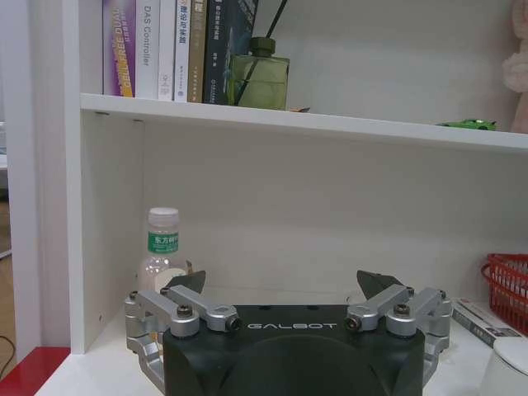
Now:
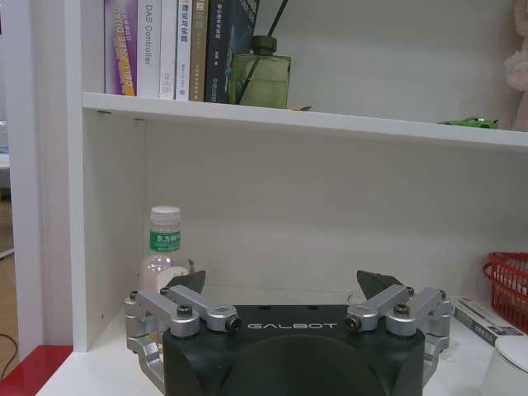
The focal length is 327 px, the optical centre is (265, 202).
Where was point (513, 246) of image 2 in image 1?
[511, 247]
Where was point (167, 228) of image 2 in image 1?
[166, 229]
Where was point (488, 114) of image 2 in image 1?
[486, 115]
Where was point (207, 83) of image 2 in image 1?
[205, 85]
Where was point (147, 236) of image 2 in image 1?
[145, 237]
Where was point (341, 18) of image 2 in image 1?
[340, 20]
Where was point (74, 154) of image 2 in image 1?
[72, 155]
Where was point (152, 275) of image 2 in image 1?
[150, 277]
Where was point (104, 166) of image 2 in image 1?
[102, 167]
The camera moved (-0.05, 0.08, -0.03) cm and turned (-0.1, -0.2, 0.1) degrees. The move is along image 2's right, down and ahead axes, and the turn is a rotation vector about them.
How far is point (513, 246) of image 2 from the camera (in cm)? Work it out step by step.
In image 1: (511, 247)
Lens distortion: small
With the camera's turn undone = (511, 247) rotated by (0.1, 0.2, -0.1) degrees = (513, 246)
Disparity in x = 513 - 513 = 0 px, too small to triangulate
Estimated depth ~ 70.7 cm
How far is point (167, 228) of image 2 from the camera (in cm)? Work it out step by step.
In image 1: (166, 229)
Lens distortion: small
With the camera's turn undone = (166, 229) rotated by (0.1, 0.2, -0.1) degrees = (167, 229)
Disparity in y = 229 - 228 = 1 px, too small to triangulate
Estimated depth ~ 44.0 cm
